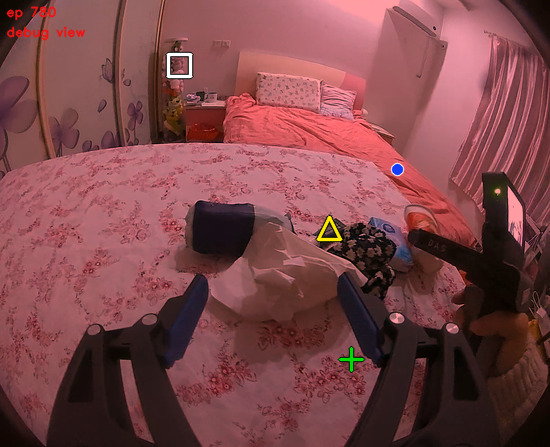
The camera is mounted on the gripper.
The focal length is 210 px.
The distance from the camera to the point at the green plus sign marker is 14.2 cm.
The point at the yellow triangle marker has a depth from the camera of 24.6 cm.
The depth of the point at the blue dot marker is 121.2 cm.
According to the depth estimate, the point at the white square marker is 140.9 cm from the camera.
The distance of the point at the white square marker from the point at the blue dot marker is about 205.0 cm.
